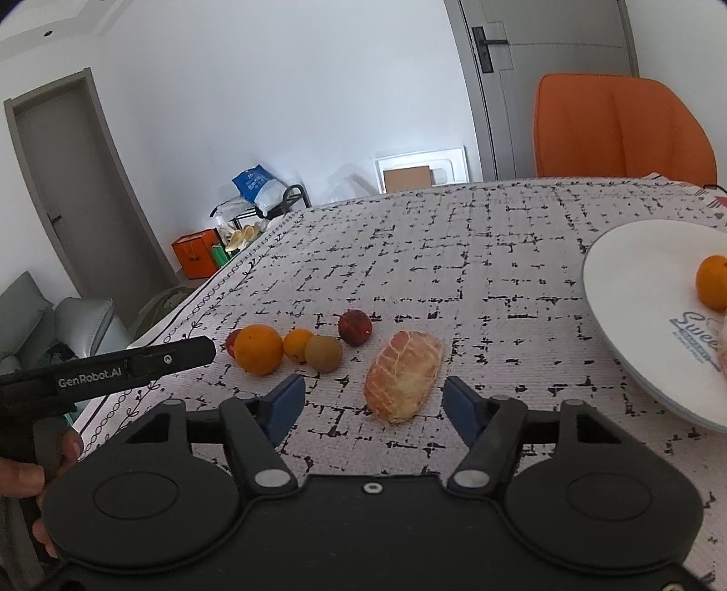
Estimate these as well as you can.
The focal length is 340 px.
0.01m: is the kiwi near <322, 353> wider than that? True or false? true
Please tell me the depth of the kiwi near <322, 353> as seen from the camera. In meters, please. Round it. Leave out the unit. 0.22
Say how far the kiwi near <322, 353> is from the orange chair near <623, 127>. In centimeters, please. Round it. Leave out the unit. 78
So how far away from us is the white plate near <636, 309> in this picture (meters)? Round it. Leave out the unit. 0.18
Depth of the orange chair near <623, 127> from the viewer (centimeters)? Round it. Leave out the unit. 52
